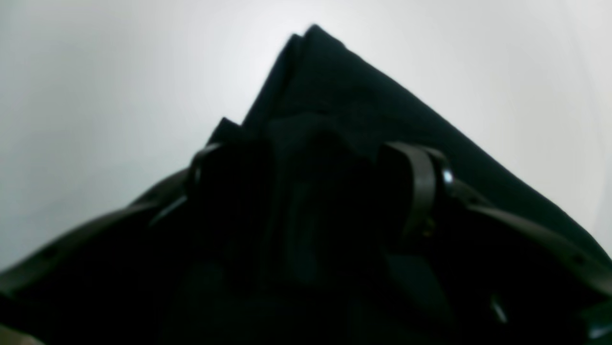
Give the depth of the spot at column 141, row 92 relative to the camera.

13.8 centimetres

